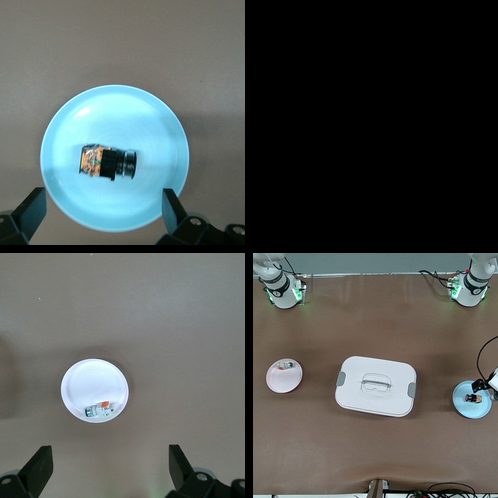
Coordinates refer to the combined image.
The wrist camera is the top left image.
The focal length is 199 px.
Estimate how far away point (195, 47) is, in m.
0.26
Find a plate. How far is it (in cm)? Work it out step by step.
Location: (69, 133)
Endpoints: (65, 213), (163, 102)
Size in pixels = √((163 - 65)² + (213 - 102)²) = 148 px
Physical size ≈ 18.6 cm
Distance = focal length · physical size / size in pixels = 199 · 18.6 / 148 = 25.0 cm
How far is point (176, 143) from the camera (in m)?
0.25
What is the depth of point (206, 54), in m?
0.26
